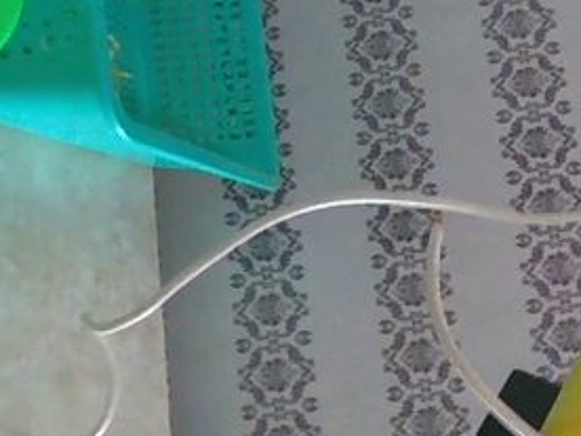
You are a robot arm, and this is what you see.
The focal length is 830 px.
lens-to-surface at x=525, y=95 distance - 75.4 centimetres
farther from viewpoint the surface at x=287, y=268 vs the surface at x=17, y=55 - The surface at x=287, y=268
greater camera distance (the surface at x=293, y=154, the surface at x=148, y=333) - The surface at x=293, y=154
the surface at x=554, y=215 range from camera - 71.3 centimetres
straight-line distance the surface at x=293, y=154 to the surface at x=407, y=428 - 27.4 centimetres
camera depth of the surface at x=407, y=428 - 72.6 centimetres
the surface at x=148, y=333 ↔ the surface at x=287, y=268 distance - 15.4 centimetres
